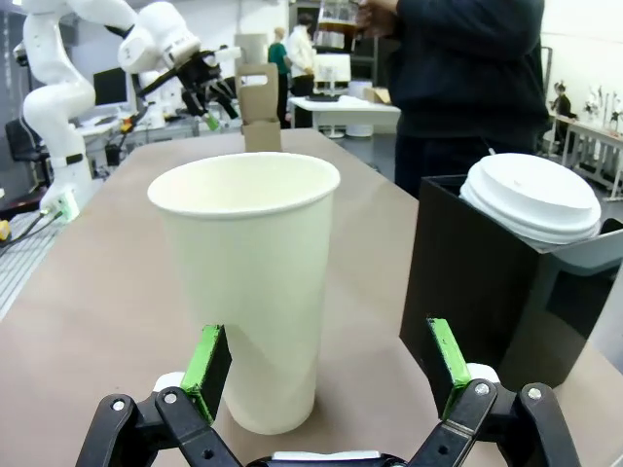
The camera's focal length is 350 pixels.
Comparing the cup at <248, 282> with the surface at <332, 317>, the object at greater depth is the surface at <332, 317>.
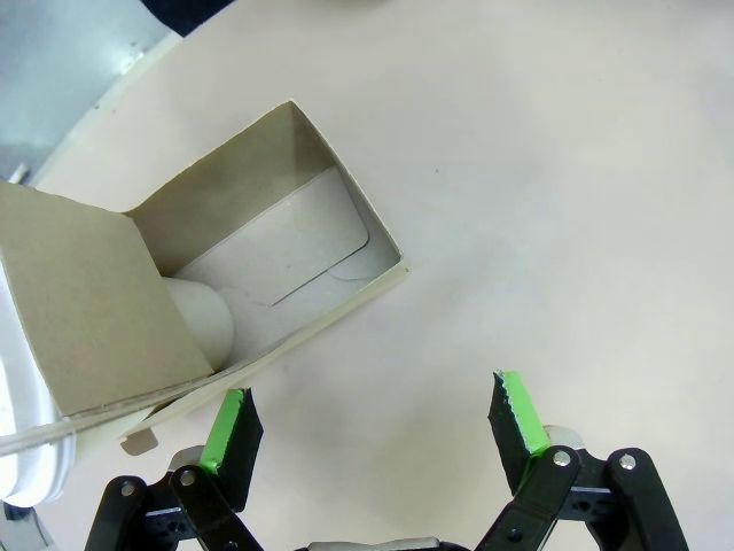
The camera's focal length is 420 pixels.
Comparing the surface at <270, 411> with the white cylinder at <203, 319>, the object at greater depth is the surface at <270, 411>.
